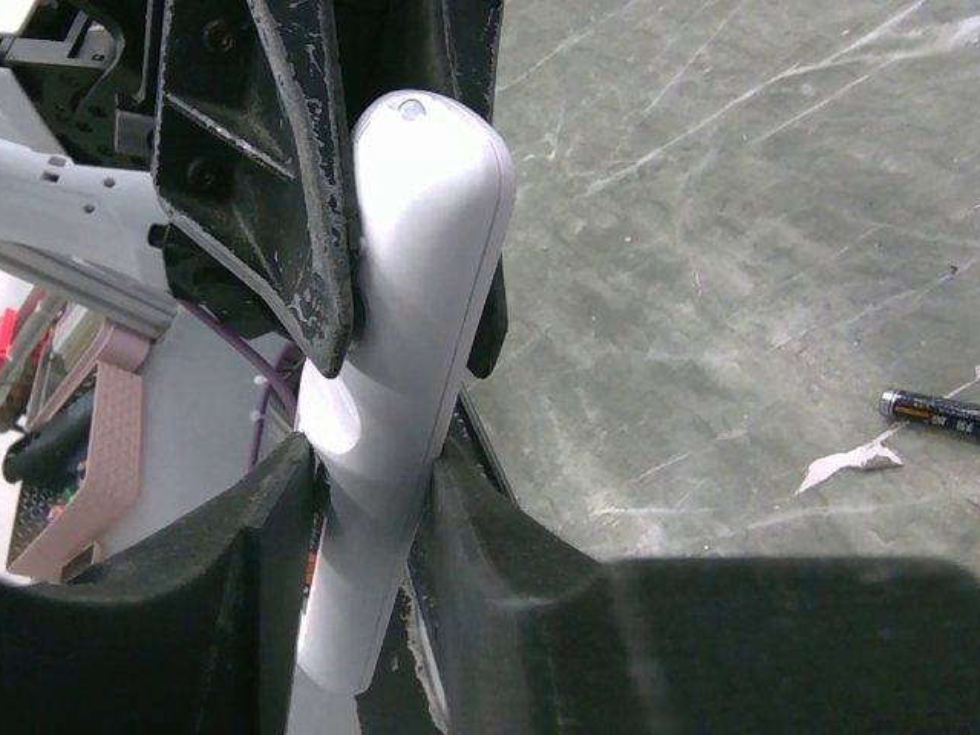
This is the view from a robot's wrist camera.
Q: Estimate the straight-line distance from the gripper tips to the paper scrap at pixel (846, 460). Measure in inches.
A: 7.1 in
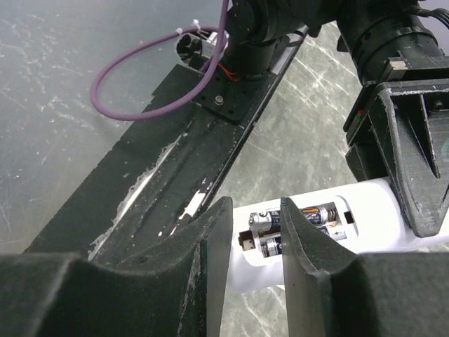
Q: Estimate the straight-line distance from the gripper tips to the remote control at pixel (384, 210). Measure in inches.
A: 2.8 in
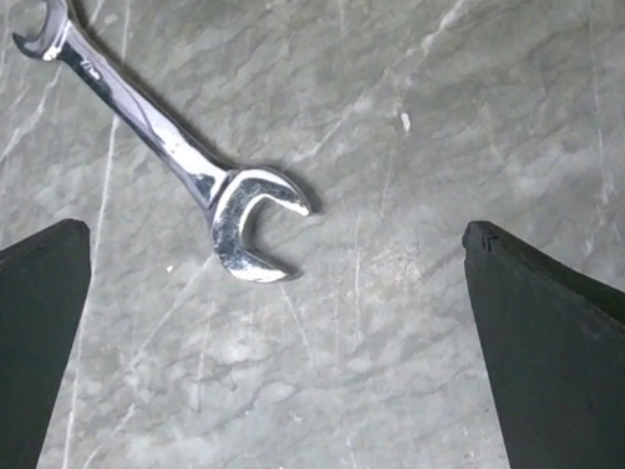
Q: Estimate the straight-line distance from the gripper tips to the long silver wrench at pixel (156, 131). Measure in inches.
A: 6.7 in
